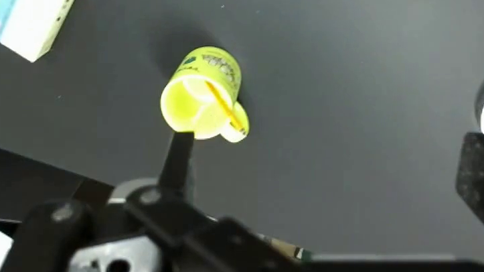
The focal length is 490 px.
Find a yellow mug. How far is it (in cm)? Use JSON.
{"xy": [193, 112], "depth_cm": 63.5}
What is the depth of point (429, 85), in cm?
63.6
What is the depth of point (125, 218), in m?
0.112
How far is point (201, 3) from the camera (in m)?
0.623
